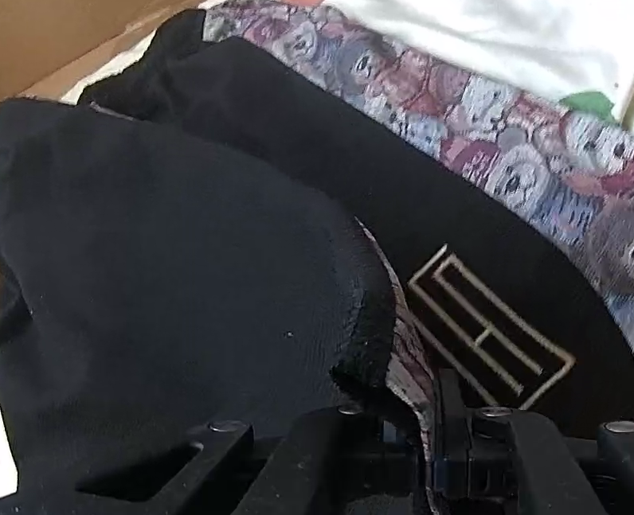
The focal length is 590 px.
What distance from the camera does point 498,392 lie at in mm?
199

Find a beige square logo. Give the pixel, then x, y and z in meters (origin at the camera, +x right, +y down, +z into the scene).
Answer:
[487,331], at (0.062, 0.028, 0.212)

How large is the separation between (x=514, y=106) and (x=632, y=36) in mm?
68

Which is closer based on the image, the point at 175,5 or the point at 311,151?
the point at 311,151

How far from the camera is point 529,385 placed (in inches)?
7.65

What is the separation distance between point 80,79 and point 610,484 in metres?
0.648

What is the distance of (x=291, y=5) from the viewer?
369mm

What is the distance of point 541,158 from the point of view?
230mm

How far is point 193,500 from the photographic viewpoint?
7.0 centimetres

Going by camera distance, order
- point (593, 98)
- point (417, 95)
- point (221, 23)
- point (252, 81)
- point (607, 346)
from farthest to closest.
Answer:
point (221, 23) > point (252, 81) > point (417, 95) > point (593, 98) > point (607, 346)

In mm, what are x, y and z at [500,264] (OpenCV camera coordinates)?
(70, 3, 221)

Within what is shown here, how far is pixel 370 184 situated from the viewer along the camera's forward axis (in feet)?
0.877

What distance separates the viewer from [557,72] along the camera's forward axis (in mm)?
256

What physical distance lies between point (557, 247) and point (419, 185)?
0.069m

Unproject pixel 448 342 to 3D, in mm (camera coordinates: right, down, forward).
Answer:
(49, 32, 219)

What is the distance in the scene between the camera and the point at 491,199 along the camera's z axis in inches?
9.21

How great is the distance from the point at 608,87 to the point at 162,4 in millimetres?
476

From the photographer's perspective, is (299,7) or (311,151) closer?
(311,151)
